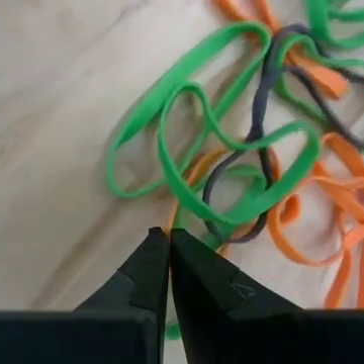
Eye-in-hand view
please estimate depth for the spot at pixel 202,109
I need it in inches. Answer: 4.7 in.
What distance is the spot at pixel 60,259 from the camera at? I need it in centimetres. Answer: 10.4 cm.
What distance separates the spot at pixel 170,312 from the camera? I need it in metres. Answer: 0.119 m.
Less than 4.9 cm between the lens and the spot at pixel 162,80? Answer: Nope.
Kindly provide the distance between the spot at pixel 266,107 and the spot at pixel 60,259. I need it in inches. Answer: 3.7 in.
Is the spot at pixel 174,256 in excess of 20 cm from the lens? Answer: Nope.
